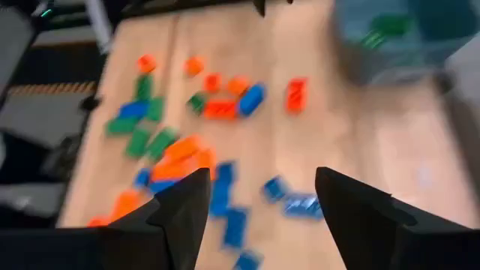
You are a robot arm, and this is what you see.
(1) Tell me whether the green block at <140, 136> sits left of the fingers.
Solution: yes
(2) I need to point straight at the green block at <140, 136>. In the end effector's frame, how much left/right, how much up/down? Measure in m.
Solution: left: 0.215 m, down: 0.116 m
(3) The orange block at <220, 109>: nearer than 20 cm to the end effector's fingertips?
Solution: no
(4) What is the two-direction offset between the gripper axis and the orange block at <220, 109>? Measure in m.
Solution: left: 0.052 m, down: 0.064 m
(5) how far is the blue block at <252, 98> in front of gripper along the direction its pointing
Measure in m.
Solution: approximately 0.368 m
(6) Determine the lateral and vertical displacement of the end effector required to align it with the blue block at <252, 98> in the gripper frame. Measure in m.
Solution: right: 0.009 m, down: 0.041 m
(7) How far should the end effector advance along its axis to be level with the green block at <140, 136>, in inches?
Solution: approximately 14.3 in
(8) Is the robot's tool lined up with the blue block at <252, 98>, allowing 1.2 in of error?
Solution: no
